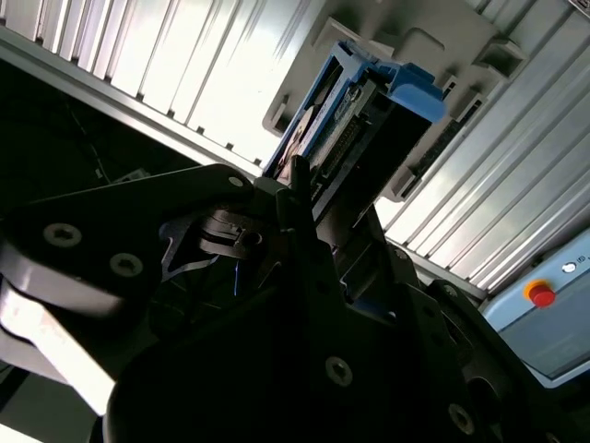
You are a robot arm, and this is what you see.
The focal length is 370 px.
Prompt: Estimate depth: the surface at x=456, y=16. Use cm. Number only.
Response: 37.4

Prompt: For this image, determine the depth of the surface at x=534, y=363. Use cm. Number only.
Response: 58.6

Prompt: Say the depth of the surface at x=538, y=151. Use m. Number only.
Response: 0.447

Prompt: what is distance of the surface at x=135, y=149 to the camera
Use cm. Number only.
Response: 133.6

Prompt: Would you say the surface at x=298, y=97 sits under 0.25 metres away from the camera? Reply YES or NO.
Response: NO

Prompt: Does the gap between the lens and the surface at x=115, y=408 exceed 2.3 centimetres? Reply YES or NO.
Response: YES

